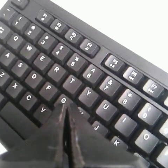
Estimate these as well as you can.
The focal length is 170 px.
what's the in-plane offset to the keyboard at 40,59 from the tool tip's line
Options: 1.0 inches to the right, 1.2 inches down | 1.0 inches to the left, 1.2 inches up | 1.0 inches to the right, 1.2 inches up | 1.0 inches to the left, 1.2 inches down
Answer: 1.0 inches to the left, 1.2 inches up
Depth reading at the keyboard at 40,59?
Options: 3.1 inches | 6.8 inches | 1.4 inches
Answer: 6.8 inches
